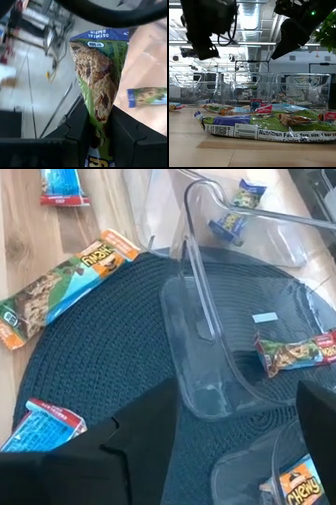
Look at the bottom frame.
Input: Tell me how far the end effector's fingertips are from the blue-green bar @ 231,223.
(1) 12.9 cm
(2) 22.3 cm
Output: (2) 22.3 cm
